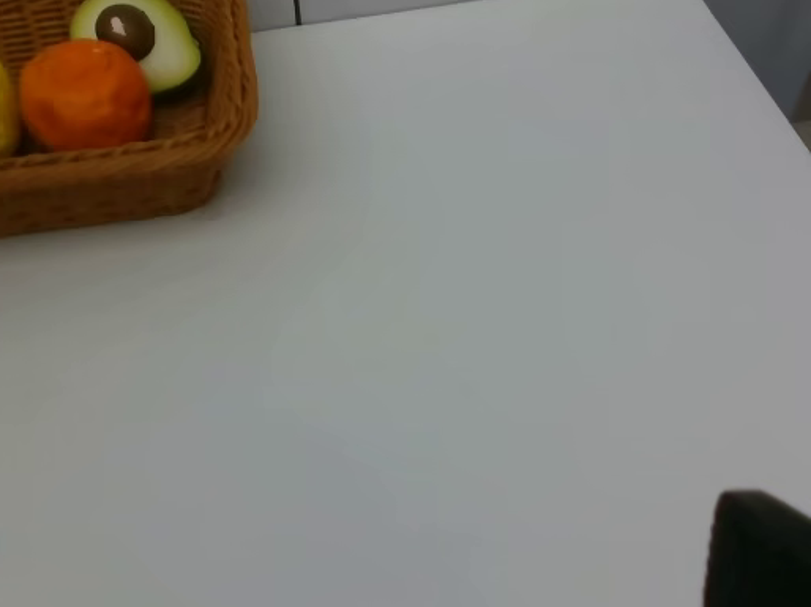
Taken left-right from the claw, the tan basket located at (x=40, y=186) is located 13.8 centimetres left.
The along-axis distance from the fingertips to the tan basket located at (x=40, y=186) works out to 37.5 centimetres.
